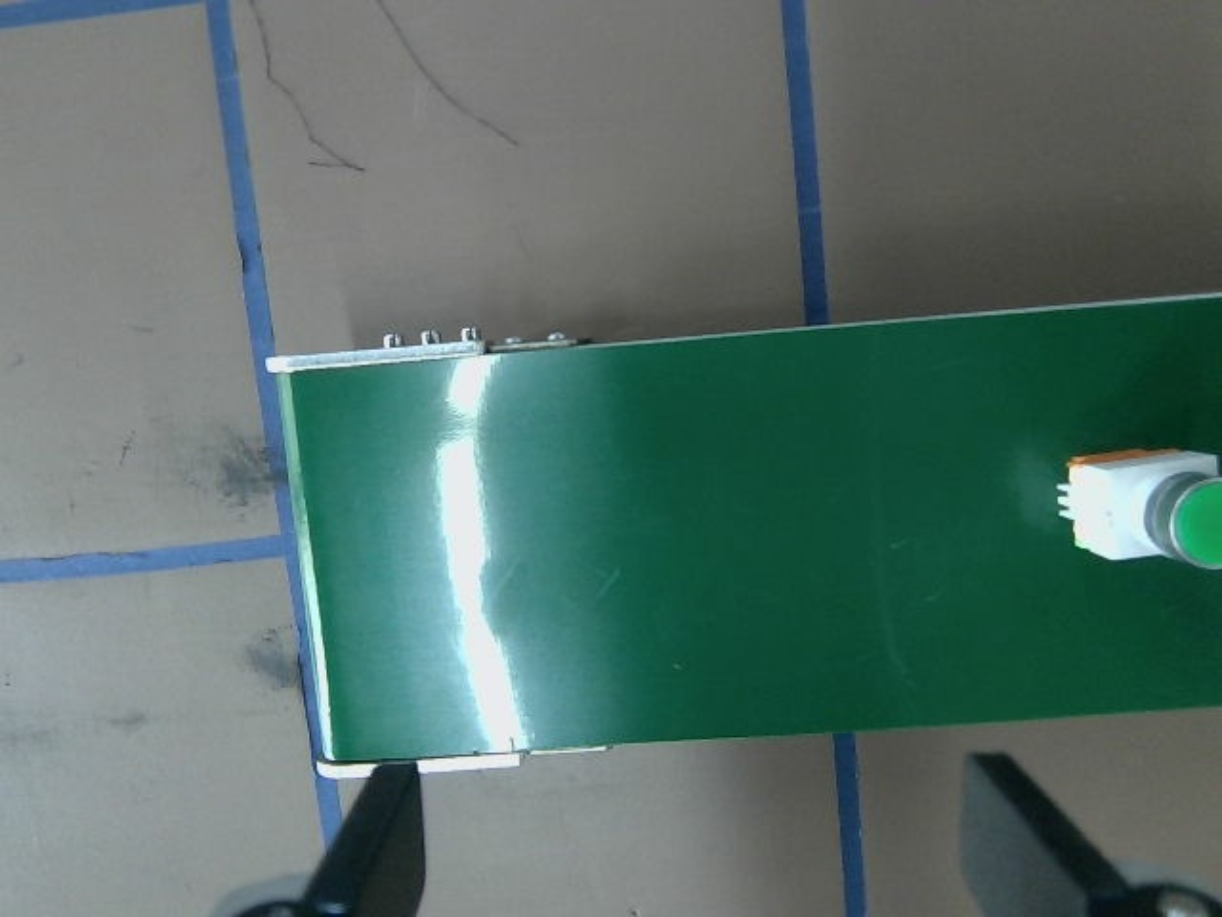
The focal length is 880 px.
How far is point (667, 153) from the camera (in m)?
0.374
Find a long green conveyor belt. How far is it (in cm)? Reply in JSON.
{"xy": [774, 533], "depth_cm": 32.4}
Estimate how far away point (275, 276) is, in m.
0.386
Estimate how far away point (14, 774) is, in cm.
41.8
